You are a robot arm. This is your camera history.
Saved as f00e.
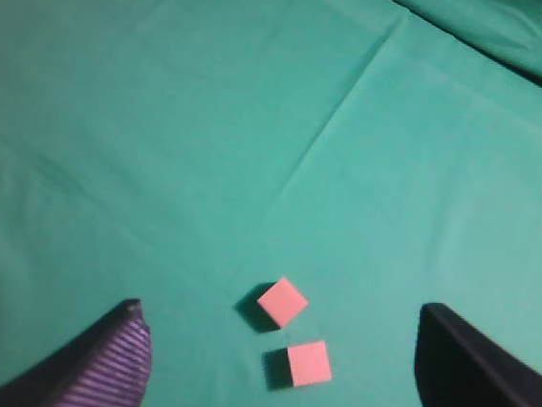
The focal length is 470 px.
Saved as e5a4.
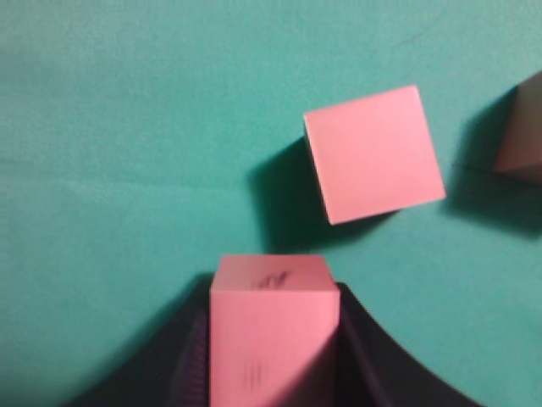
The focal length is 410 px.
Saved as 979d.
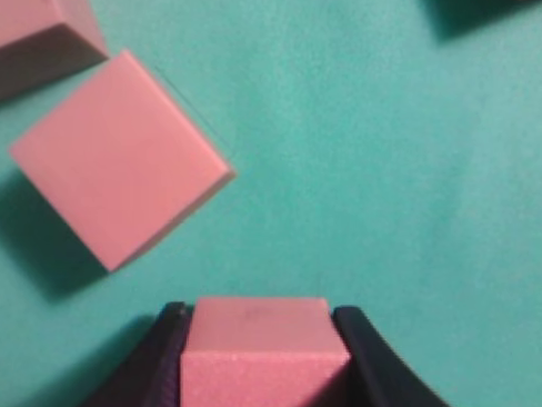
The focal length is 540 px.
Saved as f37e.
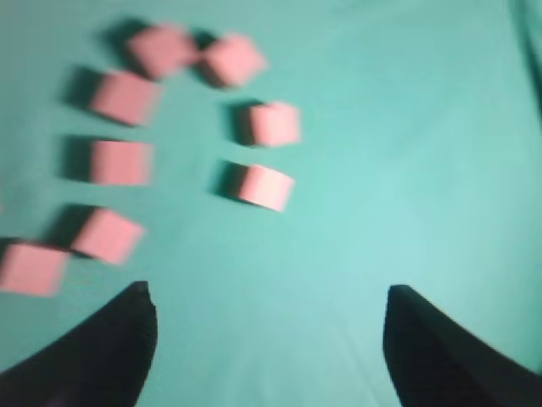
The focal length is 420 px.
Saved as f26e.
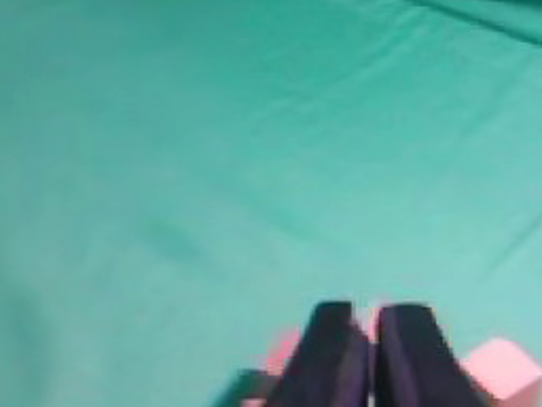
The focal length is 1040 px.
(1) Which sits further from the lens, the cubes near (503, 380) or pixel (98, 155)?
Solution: pixel (98, 155)
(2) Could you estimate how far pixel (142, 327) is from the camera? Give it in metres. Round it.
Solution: 0.60 metres
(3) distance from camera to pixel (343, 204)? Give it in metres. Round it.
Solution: 0.68 metres
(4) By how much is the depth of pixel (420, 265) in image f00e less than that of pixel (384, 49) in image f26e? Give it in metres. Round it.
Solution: 0.41 metres
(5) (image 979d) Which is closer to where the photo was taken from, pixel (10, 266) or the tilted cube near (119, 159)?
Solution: the tilted cube near (119, 159)
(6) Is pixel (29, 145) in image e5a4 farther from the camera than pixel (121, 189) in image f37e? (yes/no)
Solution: no
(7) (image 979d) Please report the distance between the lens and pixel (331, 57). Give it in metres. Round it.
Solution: 0.13 metres
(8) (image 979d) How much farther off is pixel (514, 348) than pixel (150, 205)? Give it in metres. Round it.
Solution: 0.03 metres
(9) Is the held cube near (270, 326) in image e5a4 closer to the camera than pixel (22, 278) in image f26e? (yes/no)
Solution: yes
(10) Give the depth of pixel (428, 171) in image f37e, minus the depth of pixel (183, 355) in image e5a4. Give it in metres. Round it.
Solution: 0.37 metres
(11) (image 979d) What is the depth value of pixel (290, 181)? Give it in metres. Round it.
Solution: 0.13 metres
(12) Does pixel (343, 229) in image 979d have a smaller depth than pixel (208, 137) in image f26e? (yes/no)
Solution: yes
